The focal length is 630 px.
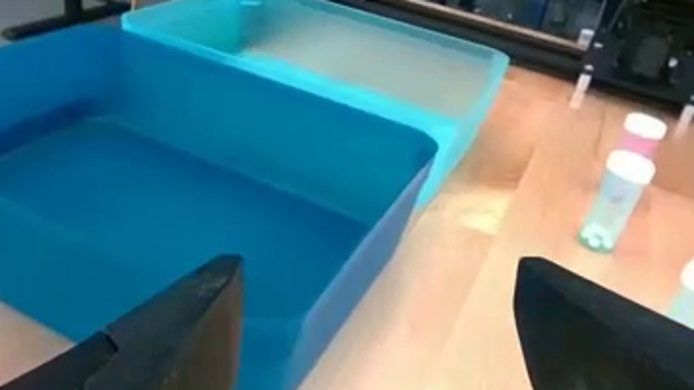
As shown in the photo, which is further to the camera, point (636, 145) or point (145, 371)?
point (636, 145)

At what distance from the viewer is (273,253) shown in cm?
35.0

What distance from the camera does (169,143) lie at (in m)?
0.428

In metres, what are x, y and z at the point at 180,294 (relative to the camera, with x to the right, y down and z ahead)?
(-0.024, 0.014, 0.088)

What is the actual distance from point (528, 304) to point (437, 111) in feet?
1.525

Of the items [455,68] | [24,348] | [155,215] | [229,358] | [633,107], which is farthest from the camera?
[633,107]

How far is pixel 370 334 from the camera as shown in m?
0.311

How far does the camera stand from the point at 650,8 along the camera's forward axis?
0.643 meters

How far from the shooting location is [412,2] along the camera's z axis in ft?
2.663

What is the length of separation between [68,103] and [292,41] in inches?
9.16

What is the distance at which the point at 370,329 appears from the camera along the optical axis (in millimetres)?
314

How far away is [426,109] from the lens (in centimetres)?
55.4

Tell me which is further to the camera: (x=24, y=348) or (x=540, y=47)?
(x=540, y=47)

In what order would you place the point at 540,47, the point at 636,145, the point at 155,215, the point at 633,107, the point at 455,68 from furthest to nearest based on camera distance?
the point at 540,47, the point at 633,107, the point at 455,68, the point at 636,145, the point at 155,215

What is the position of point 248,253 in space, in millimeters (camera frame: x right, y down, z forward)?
(-55, 33, 346)

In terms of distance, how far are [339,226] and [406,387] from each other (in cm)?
12.2

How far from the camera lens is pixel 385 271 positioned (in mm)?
356

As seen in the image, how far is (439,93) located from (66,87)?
300 mm

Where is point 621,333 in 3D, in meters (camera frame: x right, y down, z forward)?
(0.033, 0.017, 0.077)

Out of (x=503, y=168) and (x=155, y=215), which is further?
(x=503, y=168)

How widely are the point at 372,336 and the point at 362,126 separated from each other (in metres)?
0.125

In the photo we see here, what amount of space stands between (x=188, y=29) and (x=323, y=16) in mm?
124

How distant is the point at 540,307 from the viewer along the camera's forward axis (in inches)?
3.73
